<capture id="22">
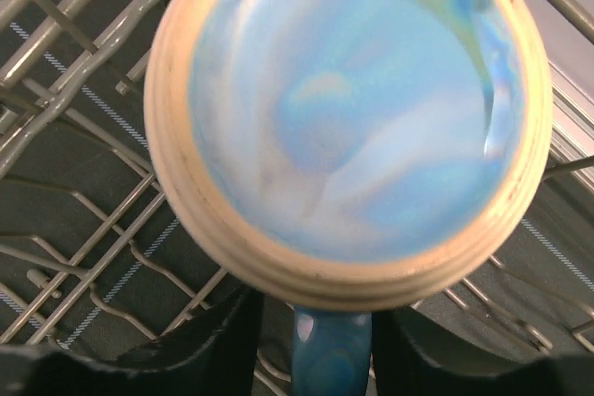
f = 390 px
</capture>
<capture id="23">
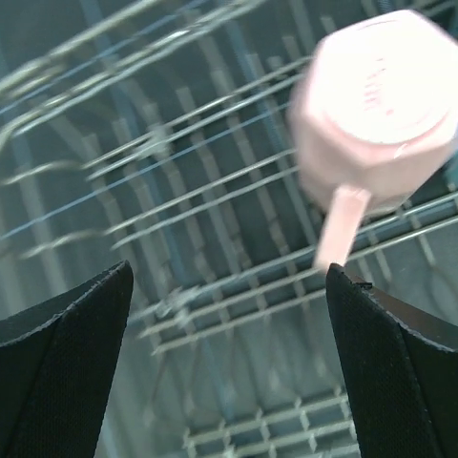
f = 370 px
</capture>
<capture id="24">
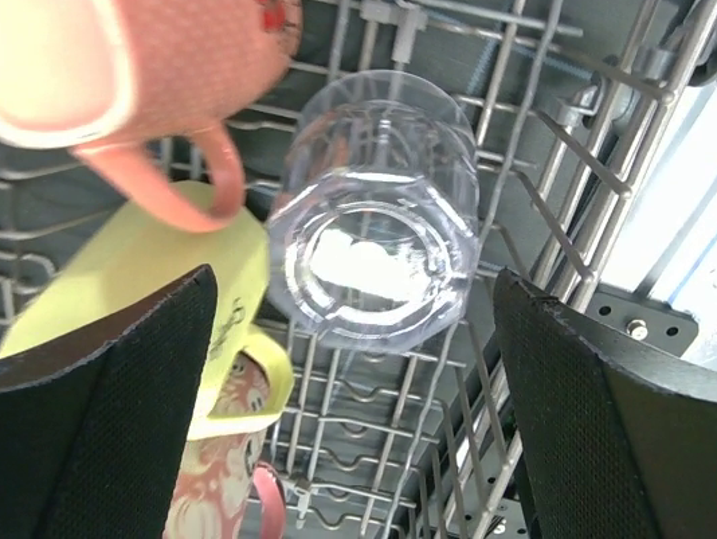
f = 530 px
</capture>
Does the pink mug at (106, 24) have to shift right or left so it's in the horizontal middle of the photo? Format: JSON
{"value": "right"}

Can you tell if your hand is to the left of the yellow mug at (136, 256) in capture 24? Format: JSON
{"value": false}

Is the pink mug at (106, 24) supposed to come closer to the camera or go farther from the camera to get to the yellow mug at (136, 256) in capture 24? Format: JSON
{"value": "farther"}

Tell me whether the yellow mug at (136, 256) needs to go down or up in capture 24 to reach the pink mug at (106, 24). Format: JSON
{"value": "up"}

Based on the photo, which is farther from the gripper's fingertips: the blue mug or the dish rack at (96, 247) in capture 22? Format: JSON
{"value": "dish rack"}

